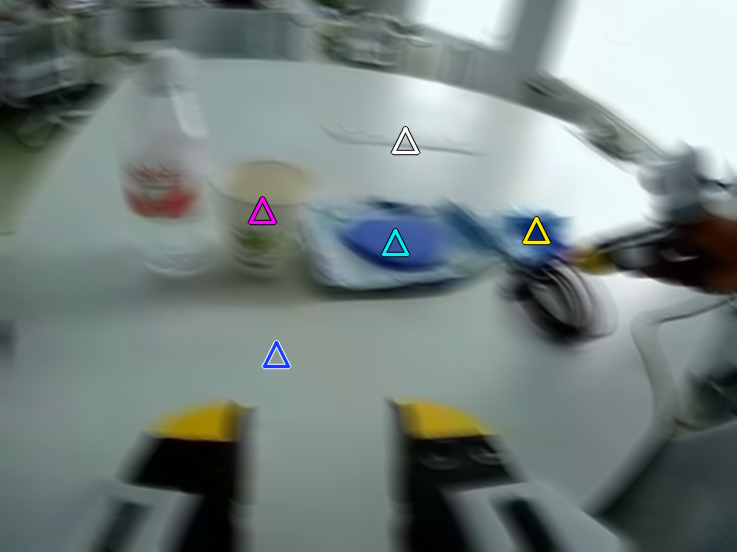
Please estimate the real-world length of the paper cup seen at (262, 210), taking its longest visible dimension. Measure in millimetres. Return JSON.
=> {"answer_mm": 95}
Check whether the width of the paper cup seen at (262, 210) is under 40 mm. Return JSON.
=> {"answer": false}
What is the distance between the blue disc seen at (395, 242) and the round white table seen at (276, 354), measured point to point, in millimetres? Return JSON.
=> {"answer_mm": 166}
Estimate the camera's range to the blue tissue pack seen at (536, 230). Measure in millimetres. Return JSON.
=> {"answer_mm": 410}
